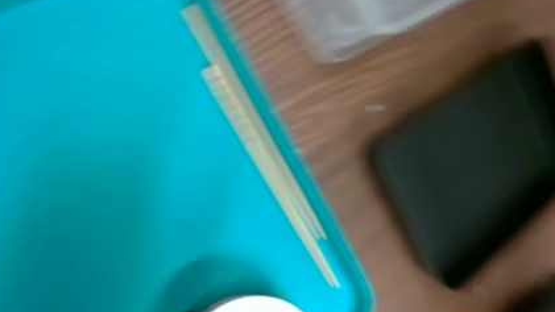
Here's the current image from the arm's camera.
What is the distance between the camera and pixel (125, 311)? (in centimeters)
36.0 centimeters

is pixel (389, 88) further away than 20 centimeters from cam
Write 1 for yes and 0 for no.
1

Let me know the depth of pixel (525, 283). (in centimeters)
51.0 centimeters

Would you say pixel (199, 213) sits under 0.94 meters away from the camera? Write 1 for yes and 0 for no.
1

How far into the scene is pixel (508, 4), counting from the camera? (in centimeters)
50.6 centimeters

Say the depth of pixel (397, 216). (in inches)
17.7 inches

